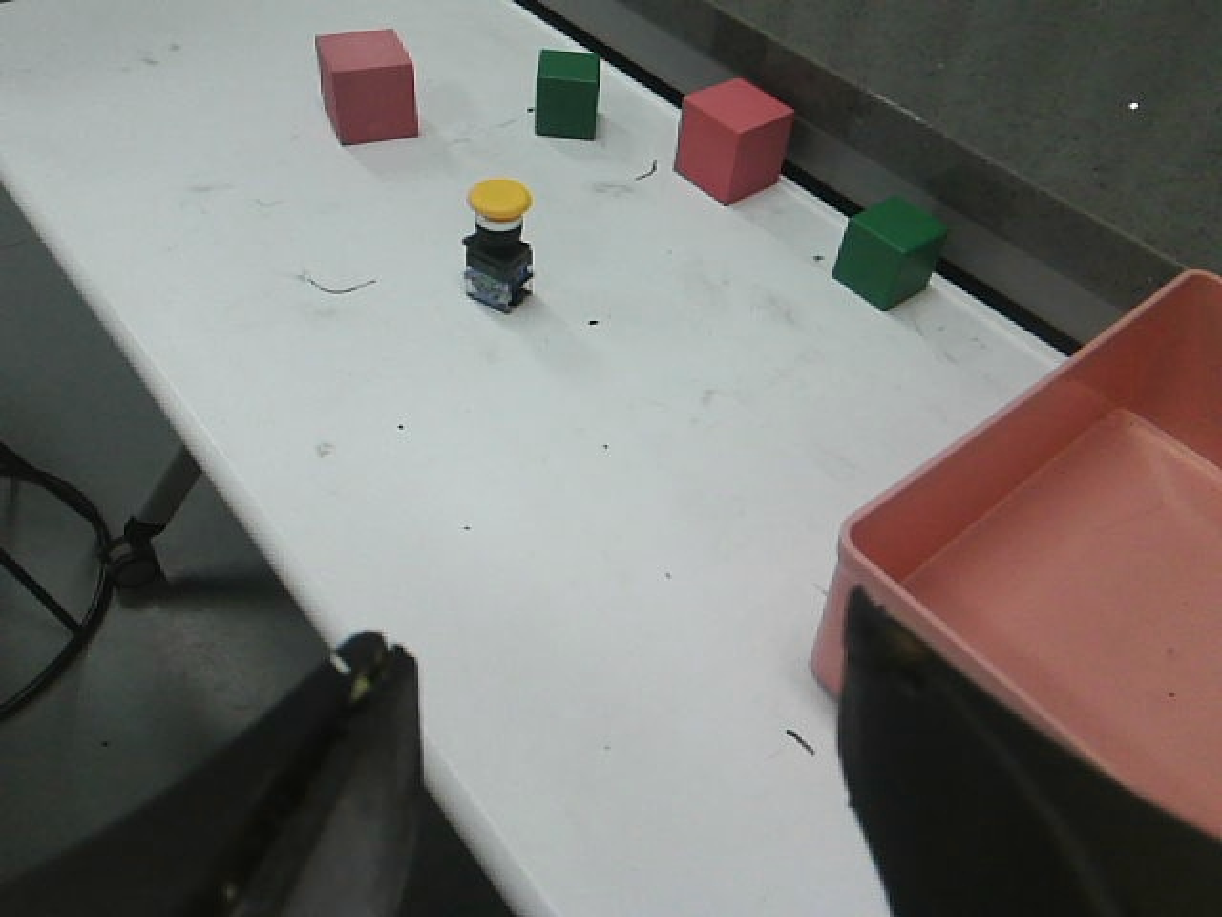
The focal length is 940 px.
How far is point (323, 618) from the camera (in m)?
0.45
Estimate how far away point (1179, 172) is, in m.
0.61
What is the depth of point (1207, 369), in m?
0.54
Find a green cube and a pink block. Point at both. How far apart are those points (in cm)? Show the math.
Green cube: pixel (892, 239), depth ≈ 61.1 cm
Pink block: pixel (367, 71), depth ≈ 68.5 cm
Gap across the image ≈ 38.3 cm
Depth gap = 68.5 − 61.1 = 7.4 cm
Total distance = √(gap across the image² + depth gap²) = √(38.3² + 7.4²) = 39.0 cm
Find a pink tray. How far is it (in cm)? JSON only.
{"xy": [1051, 553], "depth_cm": 50.3}
